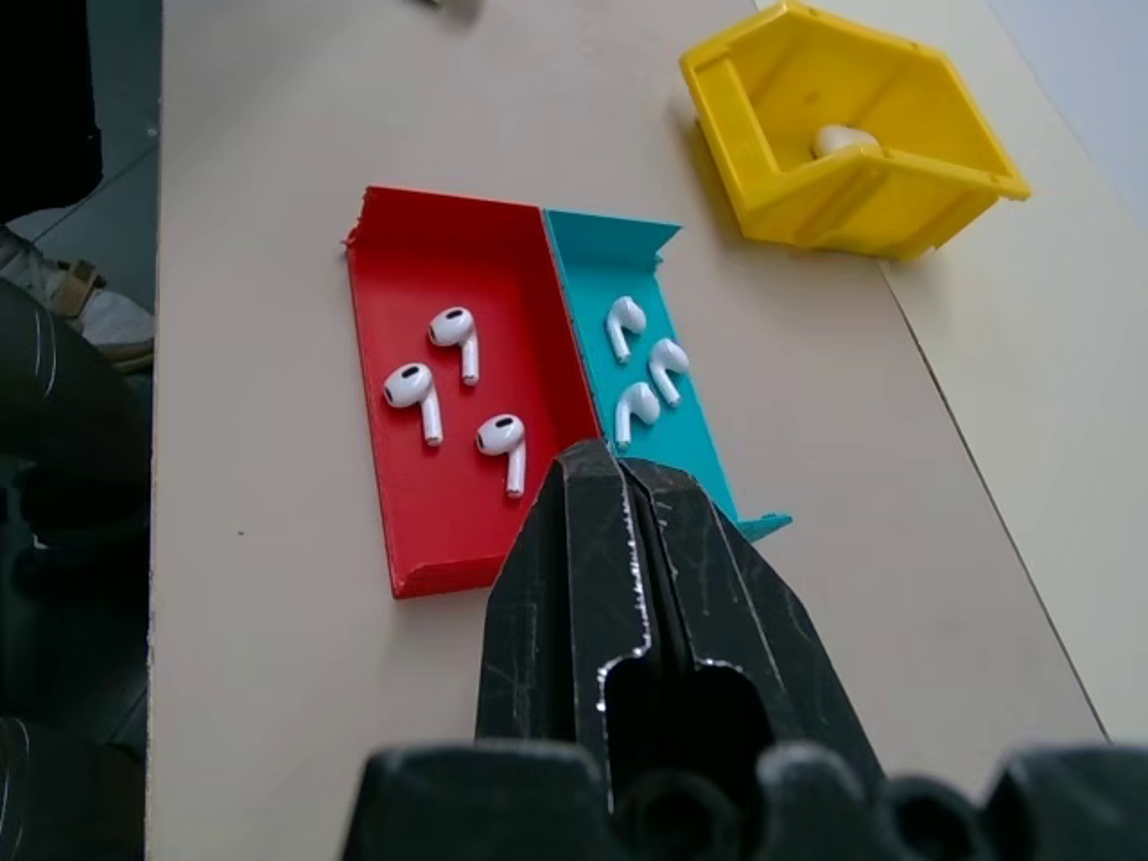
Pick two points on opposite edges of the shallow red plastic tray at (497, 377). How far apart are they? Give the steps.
True size ~ 7.9 cm
Endpoints: (367, 396), (580, 366)
Size in pixels = sqrt((580 - 367)**2 + (396 - 366)**2) = 215 px
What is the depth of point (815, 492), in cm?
32.5
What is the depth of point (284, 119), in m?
0.304
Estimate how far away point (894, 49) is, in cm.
42.5
